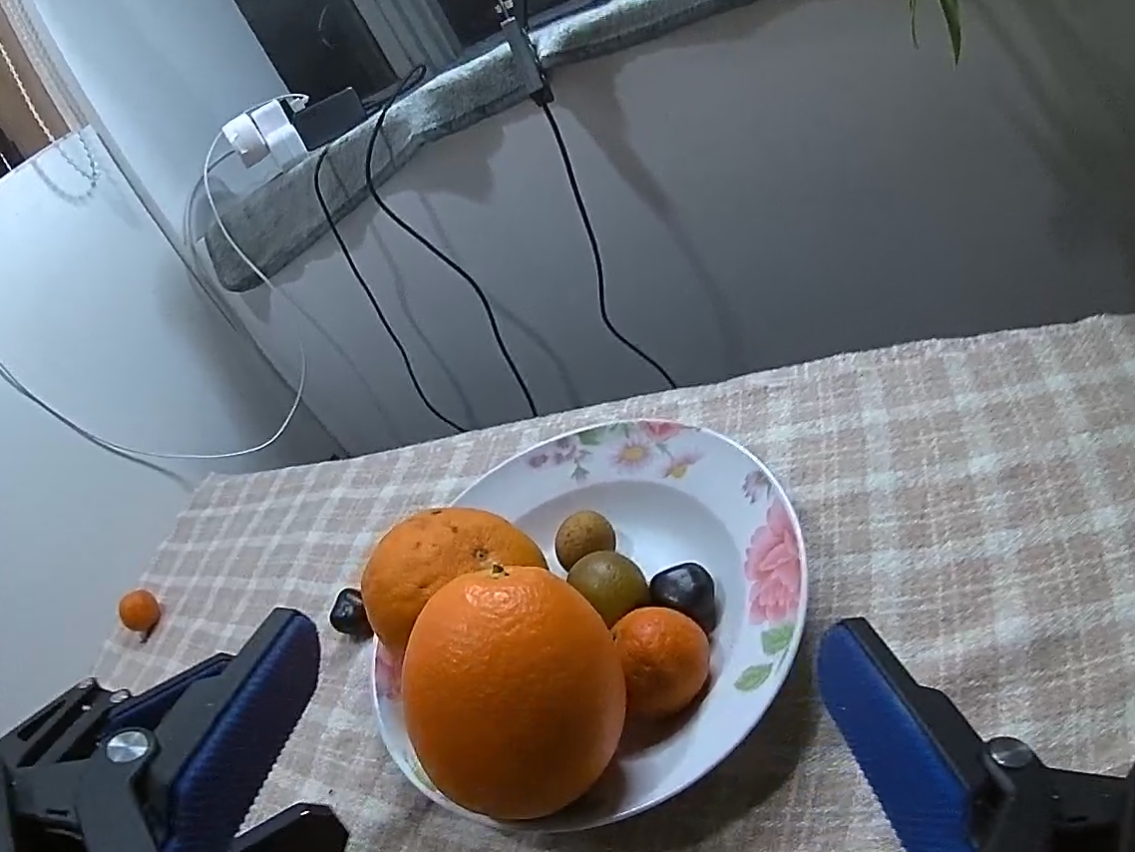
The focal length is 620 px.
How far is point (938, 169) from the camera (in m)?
0.350
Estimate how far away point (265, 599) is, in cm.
36.5
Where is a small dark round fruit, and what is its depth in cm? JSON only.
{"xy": [684, 588], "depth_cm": 21.3}
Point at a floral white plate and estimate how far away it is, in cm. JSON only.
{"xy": [684, 493], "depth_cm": 25.1}
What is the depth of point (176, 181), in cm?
55.4
